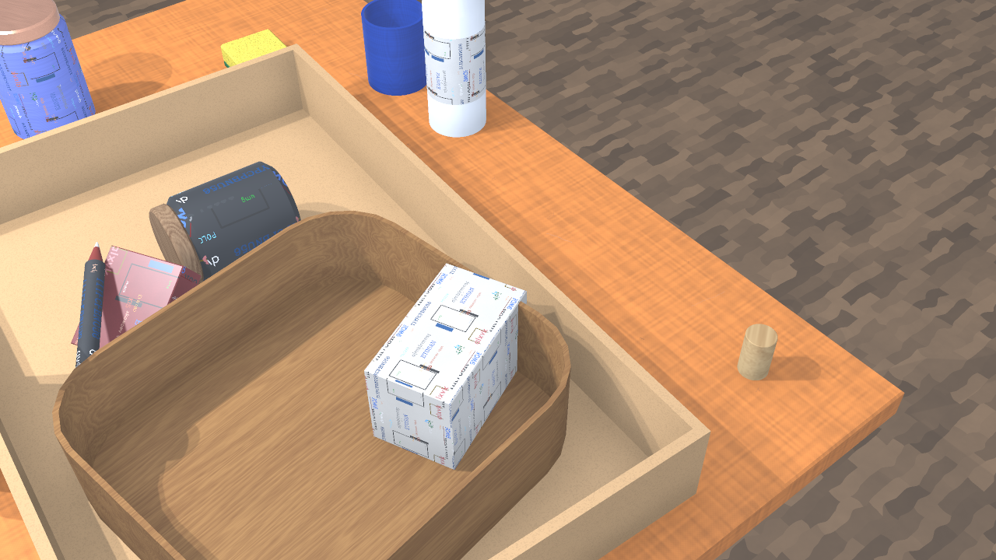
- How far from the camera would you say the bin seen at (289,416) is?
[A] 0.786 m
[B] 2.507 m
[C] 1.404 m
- [A] 0.786 m
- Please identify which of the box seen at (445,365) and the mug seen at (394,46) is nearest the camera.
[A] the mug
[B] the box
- [B] the box
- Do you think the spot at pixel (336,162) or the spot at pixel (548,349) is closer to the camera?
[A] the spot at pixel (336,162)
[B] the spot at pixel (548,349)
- [B] the spot at pixel (548,349)
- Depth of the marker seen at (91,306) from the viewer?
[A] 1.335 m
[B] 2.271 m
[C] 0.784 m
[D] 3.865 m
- [C] 0.784 m
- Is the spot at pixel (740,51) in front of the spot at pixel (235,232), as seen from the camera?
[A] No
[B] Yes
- [A] No
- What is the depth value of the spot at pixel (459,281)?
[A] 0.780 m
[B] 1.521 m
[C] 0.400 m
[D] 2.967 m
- [A] 0.780 m
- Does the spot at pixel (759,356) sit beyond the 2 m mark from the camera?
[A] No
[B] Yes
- [A] No
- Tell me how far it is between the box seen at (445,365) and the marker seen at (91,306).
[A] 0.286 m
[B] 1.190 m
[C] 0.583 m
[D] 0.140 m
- [A] 0.286 m
